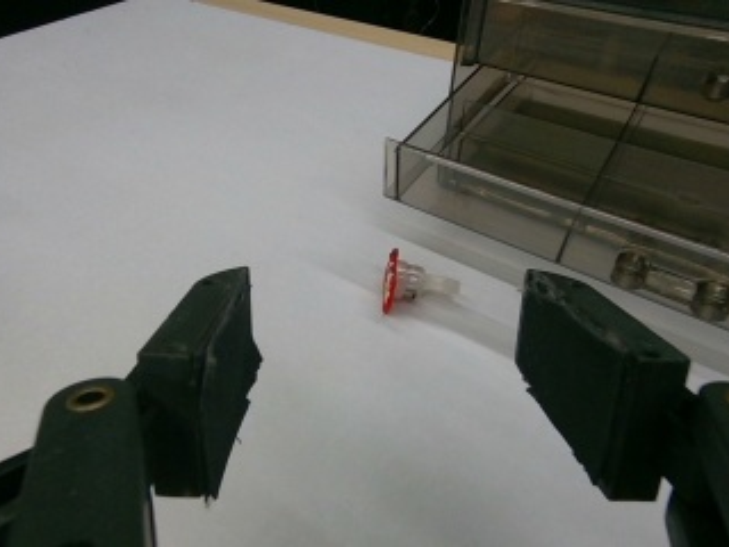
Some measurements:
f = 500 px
Could you estimate how far the spot at 383,495 is from the camera?
Answer:
Looks like 160mm.
Could you estimate how far the spot at 686,167 is from the camera?
Answer:
Looks like 209mm.
Could you estimate how far the spot at 96,340 is from the camera?
Answer:
Looks like 201mm.
Could you estimate how far the spot at 584,240 is from the camera?
Answer:
Looks like 180mm.
